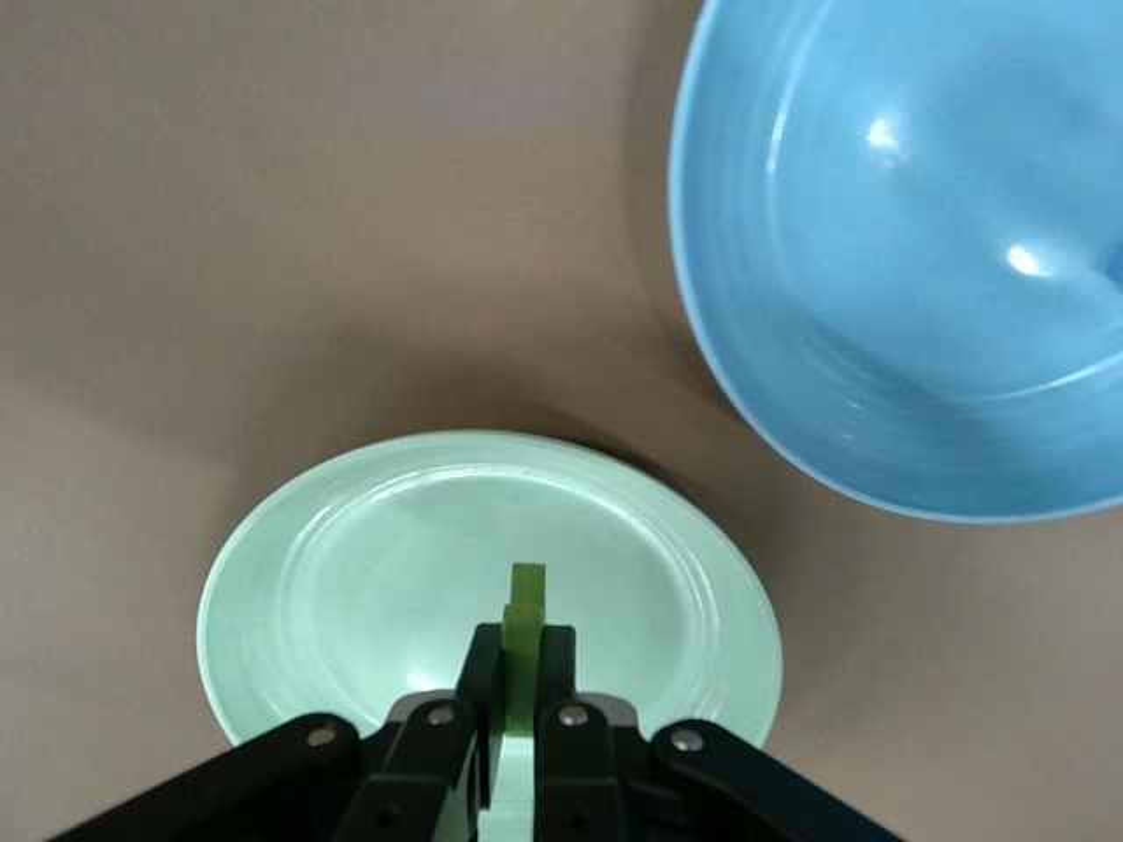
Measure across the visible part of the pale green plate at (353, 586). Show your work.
True size ≈ 17.6 cm
Edges: (206, 587), (760, 588)
Size in the image = √((760 - 206)² + (588 - 587)²) = 554 px
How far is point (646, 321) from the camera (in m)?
0.20
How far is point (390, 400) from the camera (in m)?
0.22
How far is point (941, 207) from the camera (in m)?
0.18
